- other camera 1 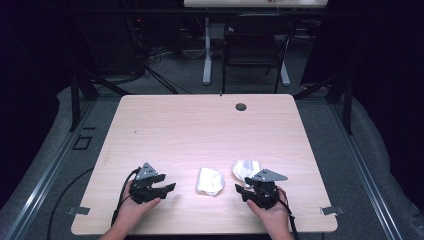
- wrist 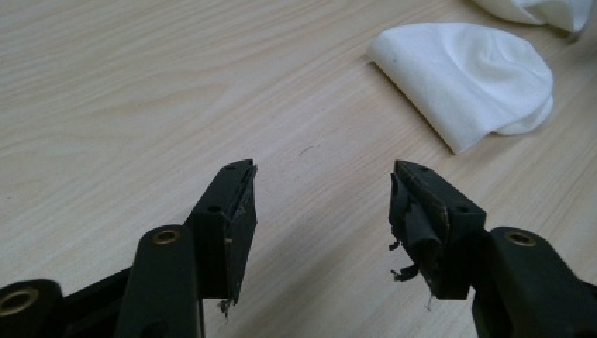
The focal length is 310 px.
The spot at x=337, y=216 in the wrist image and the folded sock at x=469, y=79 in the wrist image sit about 11 centimeters from each other.
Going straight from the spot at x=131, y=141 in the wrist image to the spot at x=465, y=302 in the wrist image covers 16 centimeters.
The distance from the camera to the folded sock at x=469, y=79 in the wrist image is 17 centimeters.
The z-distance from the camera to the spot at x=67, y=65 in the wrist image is 16 centimeters.
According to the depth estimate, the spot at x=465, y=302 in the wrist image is 12 centimeters from the camera.
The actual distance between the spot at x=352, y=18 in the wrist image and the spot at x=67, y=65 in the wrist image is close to 18 centimeters.
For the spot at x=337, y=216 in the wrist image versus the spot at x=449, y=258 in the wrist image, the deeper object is the spot at x=337, y=216 in the wrist image.
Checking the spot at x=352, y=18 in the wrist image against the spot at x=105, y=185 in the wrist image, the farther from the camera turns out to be the spot at x=352, y=18 in the wrist image.
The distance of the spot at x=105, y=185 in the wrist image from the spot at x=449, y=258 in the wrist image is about 13 centimeters.
